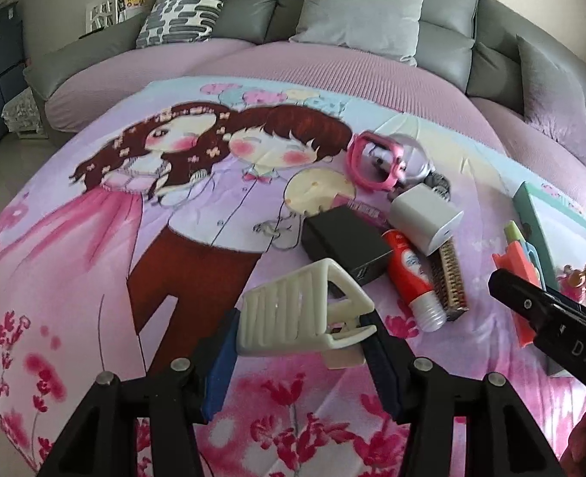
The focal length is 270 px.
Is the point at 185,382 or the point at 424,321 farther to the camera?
the point at 424,321

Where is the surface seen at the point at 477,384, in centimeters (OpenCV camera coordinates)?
(6.2, 4.9, 6.3)

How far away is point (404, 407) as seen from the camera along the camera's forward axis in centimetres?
6.1

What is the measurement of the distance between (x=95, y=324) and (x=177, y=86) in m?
0.405

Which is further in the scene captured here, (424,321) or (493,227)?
(493,227)

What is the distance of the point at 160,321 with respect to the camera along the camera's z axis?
0.144m

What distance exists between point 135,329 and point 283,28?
1.082m

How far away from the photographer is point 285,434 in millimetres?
110

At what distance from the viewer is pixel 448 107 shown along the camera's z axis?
1.477 feet

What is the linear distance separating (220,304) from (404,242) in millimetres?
131

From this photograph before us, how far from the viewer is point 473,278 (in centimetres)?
17.9

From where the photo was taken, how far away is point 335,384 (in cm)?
13.0

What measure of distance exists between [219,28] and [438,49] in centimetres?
83.3

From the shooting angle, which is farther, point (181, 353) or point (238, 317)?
point (181, 353)

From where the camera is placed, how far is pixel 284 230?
196 millimetres

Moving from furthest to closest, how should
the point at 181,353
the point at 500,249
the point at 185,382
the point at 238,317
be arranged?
the point at 500,249 > the point at 181,353 > the point at 238,317 > the point at 185,382

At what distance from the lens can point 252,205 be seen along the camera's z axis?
20.9cm

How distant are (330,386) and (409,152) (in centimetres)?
20.2

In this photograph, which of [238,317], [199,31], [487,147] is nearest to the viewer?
[238,317]

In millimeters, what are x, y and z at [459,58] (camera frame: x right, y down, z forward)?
(602, -667, 657)

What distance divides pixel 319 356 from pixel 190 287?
91mm

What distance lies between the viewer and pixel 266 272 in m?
0.172

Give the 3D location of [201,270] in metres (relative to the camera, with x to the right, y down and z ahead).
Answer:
(-0.061, 0.021, 0.169)
